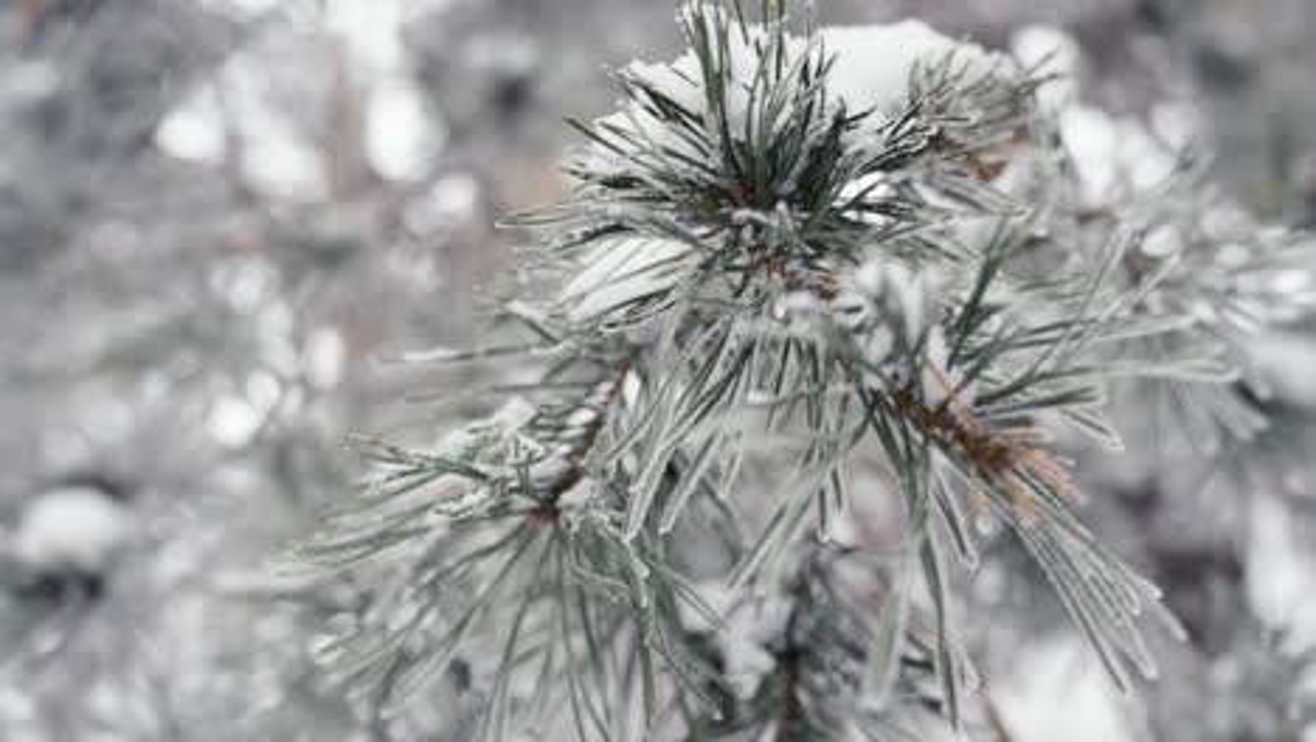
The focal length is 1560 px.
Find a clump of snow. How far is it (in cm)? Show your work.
Location: (847, 82)
Endpoints: (600, 122), (1010, 60)
Size in pixels = √((1010 - 600)² + (122 - 60)²) = 415 px
True size ≈ 9.5 cm
Distance = focal length · true size / size in pixels = 1560 · 9.5 / 415 = 35.7 cm
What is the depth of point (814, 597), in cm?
38.5
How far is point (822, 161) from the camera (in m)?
0.314
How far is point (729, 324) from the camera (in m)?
0.304
